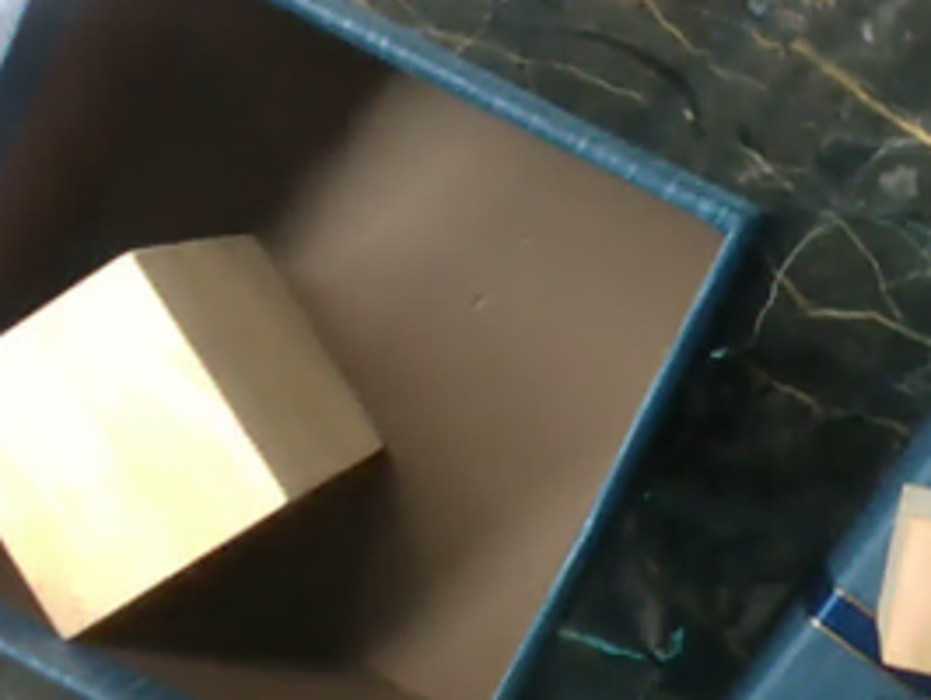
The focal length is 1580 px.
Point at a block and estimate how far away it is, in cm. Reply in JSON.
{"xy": [148, 414], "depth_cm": 32.0}
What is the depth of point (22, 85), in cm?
31.6
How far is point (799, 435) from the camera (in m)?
0.367
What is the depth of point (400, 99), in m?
0.368
